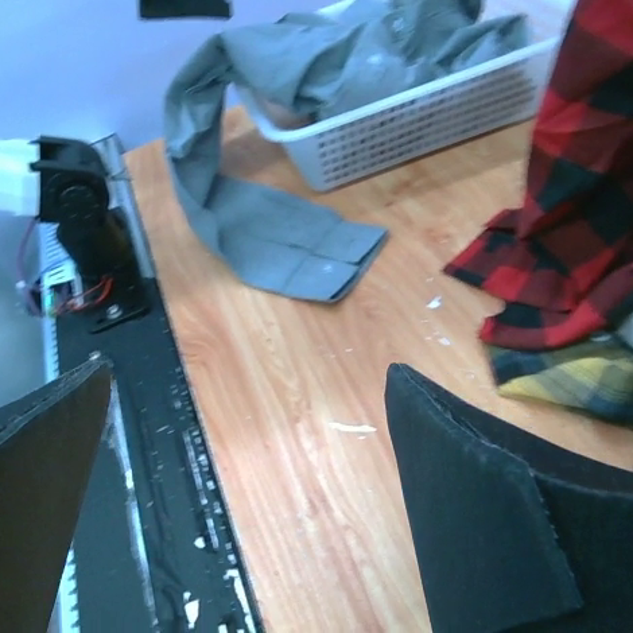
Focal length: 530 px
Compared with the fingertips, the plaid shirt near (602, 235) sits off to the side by 253 mm right.
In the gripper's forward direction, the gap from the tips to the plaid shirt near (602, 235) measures 206 mm.
